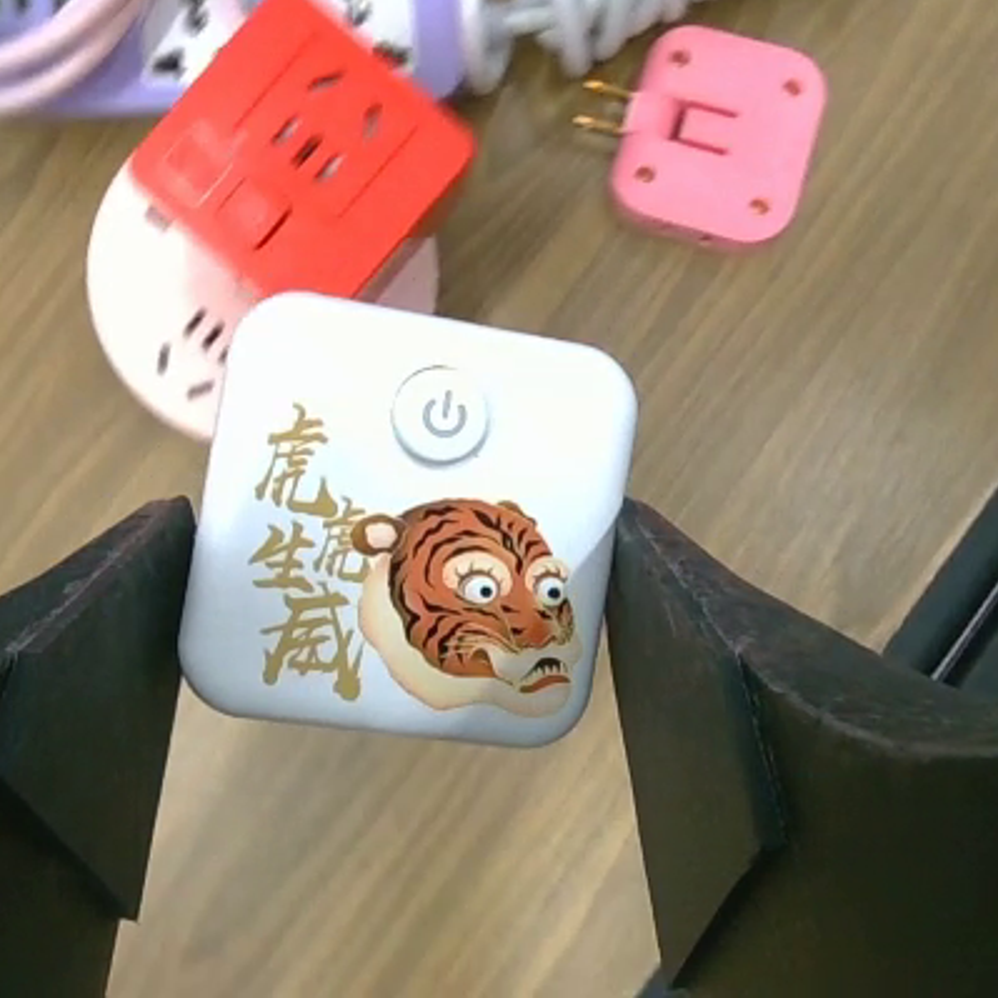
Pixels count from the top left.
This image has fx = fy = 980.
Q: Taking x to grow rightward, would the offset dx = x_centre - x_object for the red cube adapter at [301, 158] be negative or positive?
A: positive
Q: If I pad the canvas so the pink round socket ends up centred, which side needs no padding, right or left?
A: right
